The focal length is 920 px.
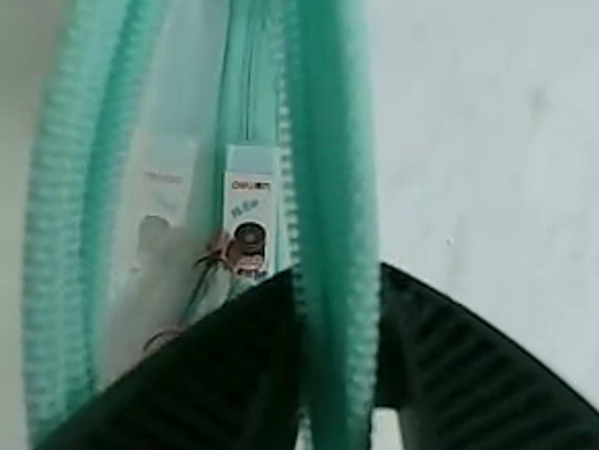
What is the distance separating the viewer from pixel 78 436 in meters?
0.10

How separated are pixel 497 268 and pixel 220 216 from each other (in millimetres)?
96

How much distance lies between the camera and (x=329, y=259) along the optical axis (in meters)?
0.13

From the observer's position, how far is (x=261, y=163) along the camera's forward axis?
12.11 inches

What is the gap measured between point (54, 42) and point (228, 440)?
23.0 centimetres

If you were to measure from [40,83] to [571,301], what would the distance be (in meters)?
0.19

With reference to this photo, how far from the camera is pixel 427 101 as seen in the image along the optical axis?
1.035ft

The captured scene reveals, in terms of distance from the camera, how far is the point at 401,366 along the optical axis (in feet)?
0.38

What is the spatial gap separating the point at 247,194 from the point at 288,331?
0.18 metres

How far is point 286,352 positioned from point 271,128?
0.636ft

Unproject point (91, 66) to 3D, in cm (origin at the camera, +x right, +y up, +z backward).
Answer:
(-2.7, 2.1, -12.2)

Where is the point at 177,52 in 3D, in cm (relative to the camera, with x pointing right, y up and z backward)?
(-4.0, 5.7, -30.9)

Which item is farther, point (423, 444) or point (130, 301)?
point (130, 301)

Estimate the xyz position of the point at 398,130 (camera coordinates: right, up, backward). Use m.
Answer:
(0.034, 0.032, -0.314)

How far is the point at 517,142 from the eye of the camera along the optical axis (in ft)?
1.04

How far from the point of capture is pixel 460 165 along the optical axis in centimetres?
31.6

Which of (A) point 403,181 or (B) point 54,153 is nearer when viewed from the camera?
(B) point 54,153

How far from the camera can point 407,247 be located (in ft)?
1.03

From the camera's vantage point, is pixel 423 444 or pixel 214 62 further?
pixel 214 62

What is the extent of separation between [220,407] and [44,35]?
225mm

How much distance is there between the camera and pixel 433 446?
98 millimetres
